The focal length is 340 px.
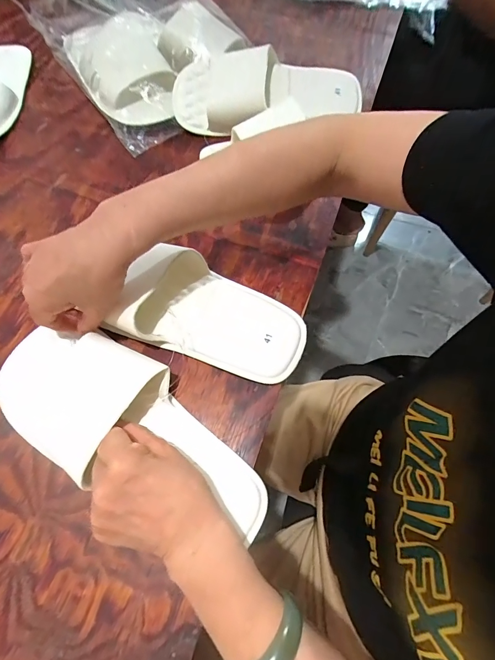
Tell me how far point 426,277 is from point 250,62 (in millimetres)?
970

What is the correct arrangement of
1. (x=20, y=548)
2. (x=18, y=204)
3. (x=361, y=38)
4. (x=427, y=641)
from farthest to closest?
1. (x=361, y=38)
2. (x=18, y=204)
3. (x=20, y=548)
4. (x=427, y=641)

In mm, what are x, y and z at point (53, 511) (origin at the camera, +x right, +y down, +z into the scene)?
(-165, 155, 291)

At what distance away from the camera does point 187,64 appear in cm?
47.1

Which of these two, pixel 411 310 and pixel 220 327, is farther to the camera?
pixel 411 310

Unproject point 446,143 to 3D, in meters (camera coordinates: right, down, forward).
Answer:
(0.136, -0.127, 0.234)

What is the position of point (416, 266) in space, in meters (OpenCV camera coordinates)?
(0.582, -0.218, 1.177)

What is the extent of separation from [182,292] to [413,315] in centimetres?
96.3

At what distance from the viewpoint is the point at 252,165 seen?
0.27 meters

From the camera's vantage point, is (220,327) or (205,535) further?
(220,327)

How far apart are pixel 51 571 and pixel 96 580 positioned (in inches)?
1.52

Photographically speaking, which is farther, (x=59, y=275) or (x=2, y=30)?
(x=2, y=30)

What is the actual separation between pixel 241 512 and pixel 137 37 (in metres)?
0.61

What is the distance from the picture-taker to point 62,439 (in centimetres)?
28.8

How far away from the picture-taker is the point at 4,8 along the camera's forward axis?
0.61 meters

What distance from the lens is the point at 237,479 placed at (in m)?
0.29

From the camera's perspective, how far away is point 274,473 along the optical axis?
1.581 feet

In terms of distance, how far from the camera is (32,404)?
30.7 cm

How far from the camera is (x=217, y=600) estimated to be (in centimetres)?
22.4

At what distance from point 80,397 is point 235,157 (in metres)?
0.24

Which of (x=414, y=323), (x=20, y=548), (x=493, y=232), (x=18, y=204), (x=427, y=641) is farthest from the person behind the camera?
(x=414, y=323)

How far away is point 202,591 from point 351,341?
914 mm

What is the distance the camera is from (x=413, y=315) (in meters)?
1.11
